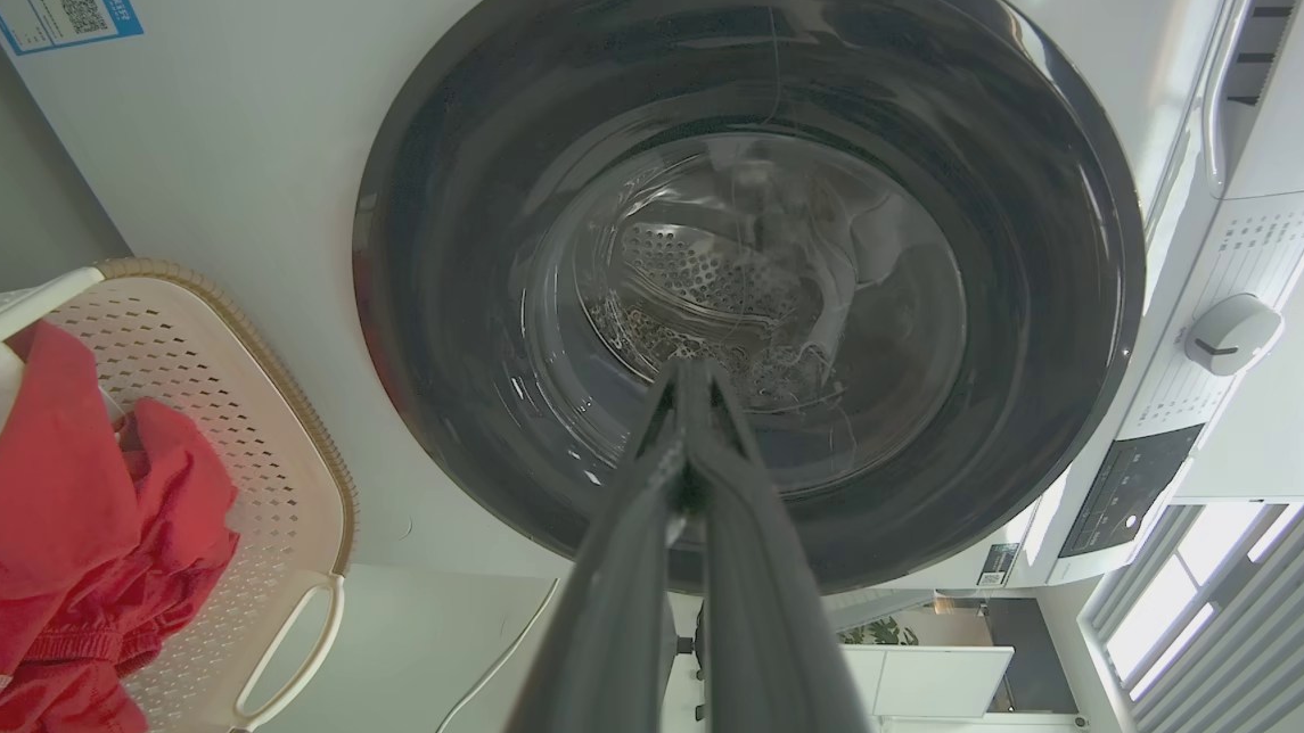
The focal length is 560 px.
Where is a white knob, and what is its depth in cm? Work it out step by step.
Position in the image: (1235, 334)
Endpoints: (1208, 308), (1254, 358)
Apparent span = √((1254 - 1208)² + (358 - 308)²) = 68 px
True span ≈ 4.6 cm
Distance from the camera = focal length · true span / apparent span = 560 · 4.6 / 68 = 37.9 cm
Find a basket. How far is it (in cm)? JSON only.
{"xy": [214, 400], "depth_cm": 38.0}
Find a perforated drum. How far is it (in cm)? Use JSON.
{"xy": [691, 276], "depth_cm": 40.2}
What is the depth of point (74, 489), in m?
0.315
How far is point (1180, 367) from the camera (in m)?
0.409
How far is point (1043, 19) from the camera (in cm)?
26.8
